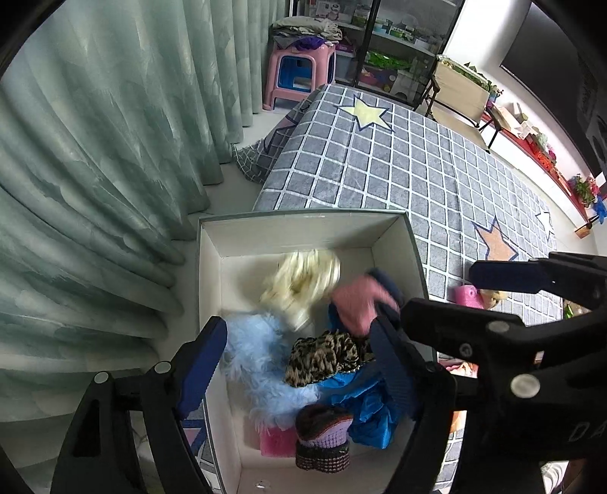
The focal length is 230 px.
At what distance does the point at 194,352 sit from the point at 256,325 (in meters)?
0.14

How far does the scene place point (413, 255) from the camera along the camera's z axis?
20.2 centimetres

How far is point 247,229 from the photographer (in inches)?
8.58

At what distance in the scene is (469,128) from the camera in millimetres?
938

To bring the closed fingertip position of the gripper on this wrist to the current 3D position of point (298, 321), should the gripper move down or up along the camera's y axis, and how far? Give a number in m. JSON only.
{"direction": "down", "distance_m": 0.031}

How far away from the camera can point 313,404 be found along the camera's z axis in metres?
0.21

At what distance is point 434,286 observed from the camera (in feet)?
0.95

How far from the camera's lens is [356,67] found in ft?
3.51

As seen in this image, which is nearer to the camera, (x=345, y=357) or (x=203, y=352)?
(x=203, y=352)

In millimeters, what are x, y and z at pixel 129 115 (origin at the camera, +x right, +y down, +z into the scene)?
(-382, -327, 351)

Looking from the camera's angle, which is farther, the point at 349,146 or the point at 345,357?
the point at 349,146

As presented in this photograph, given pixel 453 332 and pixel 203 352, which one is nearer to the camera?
pixel 453 332

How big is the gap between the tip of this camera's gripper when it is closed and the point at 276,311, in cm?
11.3

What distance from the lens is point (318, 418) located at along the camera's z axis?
0.17 m

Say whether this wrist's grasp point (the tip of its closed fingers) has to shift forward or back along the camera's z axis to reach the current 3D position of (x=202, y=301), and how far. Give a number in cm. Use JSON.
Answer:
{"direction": "forward", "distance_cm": 4.7}

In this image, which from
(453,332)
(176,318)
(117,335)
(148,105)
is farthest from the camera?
(176,318)

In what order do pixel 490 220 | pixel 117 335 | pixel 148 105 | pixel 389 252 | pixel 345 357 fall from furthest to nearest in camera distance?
pixel 117 335 > pixel 148 105 > pixel 490 220 > pixel 389 252 > pixel 345 357

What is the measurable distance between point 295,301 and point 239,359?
0.08 meters

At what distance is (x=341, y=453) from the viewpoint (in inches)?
6.23

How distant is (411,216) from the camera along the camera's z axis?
32.3 cm

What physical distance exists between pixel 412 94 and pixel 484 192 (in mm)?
1296

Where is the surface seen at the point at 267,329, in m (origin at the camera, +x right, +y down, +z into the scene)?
(-0.030, 0.070, 0.225)

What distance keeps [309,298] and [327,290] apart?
0.063 ft

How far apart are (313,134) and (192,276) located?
0.69 metres

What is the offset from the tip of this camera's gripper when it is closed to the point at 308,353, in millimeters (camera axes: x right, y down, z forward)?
(10, 47, 60)

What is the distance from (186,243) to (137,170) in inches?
17.68

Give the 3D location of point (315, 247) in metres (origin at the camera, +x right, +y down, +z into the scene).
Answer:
(0.021, -0.014, 0.280)
